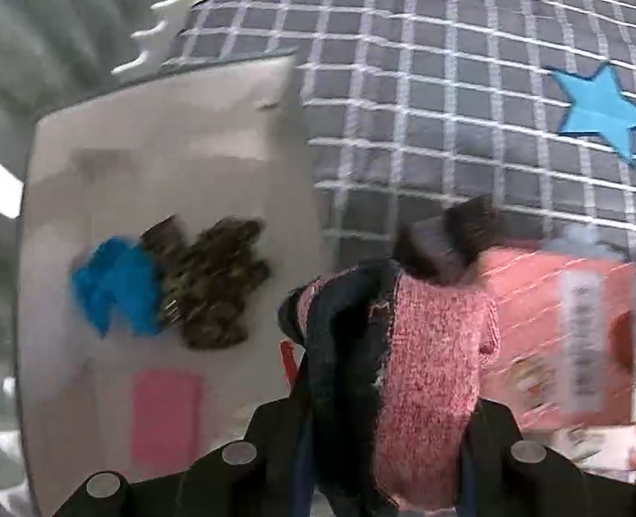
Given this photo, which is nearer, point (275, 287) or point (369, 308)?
point (369, 308)

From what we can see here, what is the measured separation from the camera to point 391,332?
3.60 inches

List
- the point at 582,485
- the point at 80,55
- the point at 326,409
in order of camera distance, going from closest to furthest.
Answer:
1. the point at 582,485
2. the point at 326,409
3. the point at 80,55

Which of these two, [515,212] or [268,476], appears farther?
[515,212]

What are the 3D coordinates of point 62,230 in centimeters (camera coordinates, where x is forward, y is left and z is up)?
(30.5, 19.3, 2.0)

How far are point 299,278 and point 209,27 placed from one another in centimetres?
27.0

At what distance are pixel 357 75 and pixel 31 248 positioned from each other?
293 mm

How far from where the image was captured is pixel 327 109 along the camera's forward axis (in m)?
0.366

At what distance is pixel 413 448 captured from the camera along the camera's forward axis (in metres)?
0.079

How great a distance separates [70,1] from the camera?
73.6 cm

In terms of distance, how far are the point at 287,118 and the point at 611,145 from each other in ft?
0.949

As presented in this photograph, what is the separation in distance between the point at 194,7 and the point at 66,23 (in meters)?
0.566

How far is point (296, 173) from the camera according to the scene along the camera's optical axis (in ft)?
1.143

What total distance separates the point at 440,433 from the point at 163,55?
47.79 inches

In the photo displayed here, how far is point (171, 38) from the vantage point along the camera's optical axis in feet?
3.550

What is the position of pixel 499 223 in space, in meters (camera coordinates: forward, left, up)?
(0.268, -0.112, 0.022)

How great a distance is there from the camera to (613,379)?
15.8 cm

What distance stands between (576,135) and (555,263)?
0.803 ft

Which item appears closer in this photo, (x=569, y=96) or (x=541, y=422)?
(x=541, y=422)

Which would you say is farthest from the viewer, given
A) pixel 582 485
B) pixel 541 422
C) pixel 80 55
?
pixel 80 55

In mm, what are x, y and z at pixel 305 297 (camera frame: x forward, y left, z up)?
(113, 3, -10)

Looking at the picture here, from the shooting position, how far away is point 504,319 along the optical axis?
170mm

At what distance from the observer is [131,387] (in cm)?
30.7
